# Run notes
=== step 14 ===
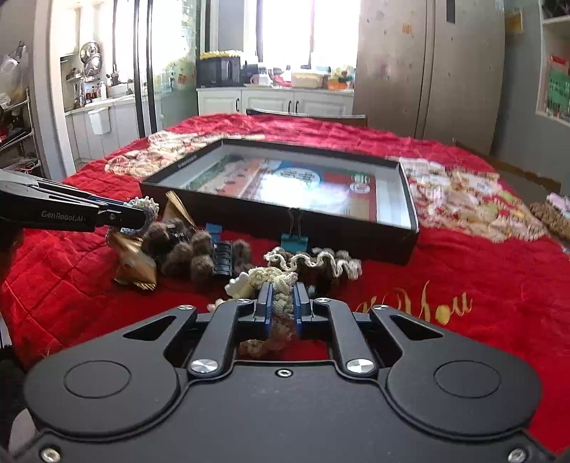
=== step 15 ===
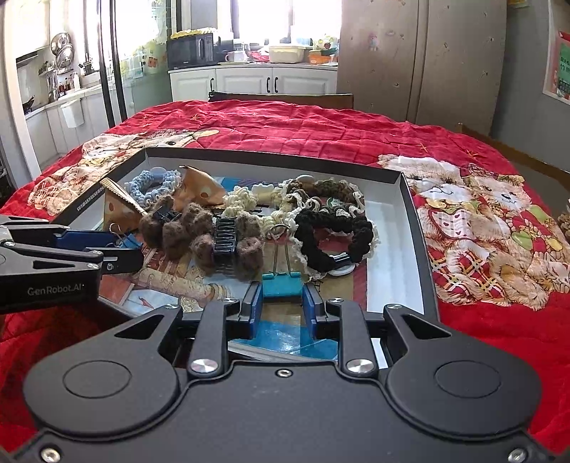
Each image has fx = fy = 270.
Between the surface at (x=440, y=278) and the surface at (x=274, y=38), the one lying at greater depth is the surface at (x=274, y=38).
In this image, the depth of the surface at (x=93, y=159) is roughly 39.1 centimetres.
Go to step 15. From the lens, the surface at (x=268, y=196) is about 25.0 centimetres away.
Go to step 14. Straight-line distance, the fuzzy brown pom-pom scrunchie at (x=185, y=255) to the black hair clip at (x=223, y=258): 3.1 centimetres.
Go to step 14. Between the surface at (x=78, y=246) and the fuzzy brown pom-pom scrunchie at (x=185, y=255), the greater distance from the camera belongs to the surface at (x=78, y=246).
